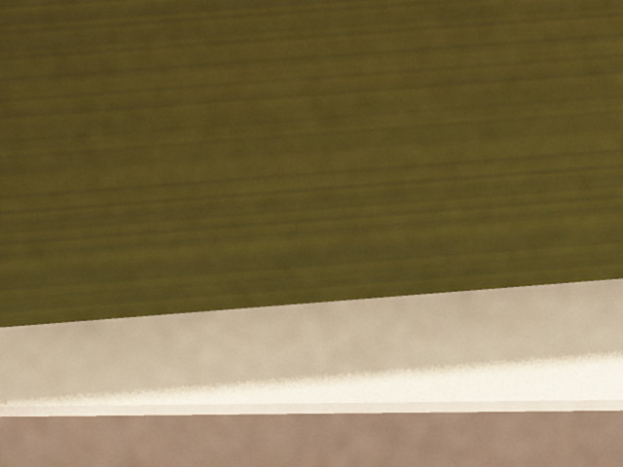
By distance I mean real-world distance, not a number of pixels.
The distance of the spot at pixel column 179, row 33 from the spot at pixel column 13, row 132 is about two inches.
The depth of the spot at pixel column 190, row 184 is fifteen inches.
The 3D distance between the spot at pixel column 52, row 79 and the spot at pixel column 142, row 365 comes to three inches.
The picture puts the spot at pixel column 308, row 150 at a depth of fifteen inches.
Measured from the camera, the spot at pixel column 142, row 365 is fifteen inches away.
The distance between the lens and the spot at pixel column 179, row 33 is fifteen inches.
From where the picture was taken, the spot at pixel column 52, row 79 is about fifteen inches away.
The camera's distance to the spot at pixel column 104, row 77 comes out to fifteen inches.
